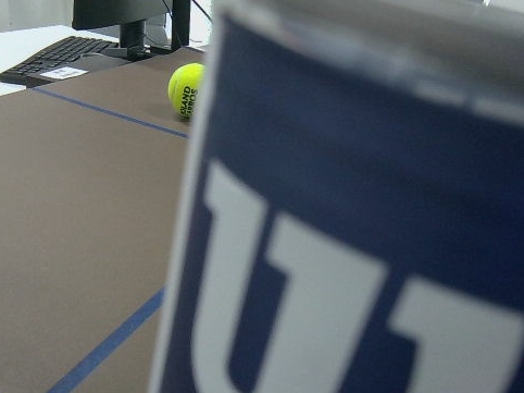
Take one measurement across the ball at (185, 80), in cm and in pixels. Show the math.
Actual size: about 6.2 cm
Opposite edges: (177, 111), (190, 63)
Size in the image = sqrt((190 - 177)^2 + (111 - 63)^2) = 50 px
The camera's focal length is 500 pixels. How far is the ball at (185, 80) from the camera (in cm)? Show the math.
Depth = focal length * actual size / size in the image = 500 * 6.2 / 50 = 62.0 cm
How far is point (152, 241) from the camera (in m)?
0.403
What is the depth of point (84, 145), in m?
0.549
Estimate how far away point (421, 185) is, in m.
0.091
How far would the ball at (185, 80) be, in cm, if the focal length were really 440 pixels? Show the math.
Depth = focal length * actual size / size in the image = 440 * 6.2 / 50 = 54.6 cm
